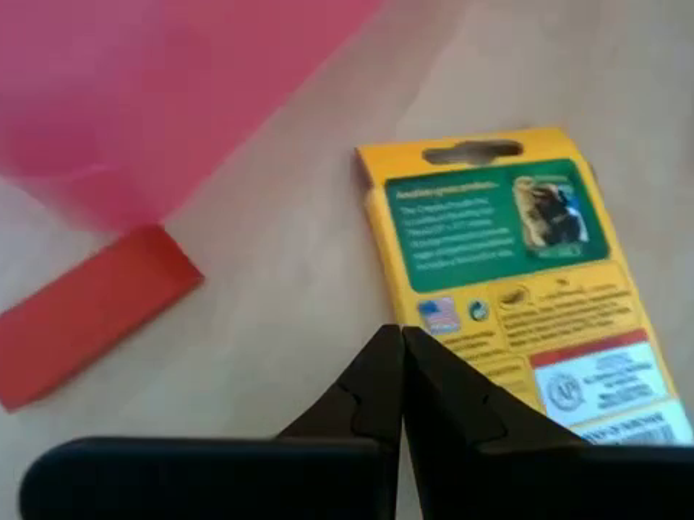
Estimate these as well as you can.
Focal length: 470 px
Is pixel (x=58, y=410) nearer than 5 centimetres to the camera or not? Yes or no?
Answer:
No
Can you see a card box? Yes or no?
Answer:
Yes
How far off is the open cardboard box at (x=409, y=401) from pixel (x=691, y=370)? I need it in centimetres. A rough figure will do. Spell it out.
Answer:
Can't see any open cardboard box
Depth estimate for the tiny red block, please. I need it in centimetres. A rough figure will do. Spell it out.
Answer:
Eleven centimetres
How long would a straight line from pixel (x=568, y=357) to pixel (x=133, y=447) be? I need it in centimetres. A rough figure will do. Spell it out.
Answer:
Twelve centimetres
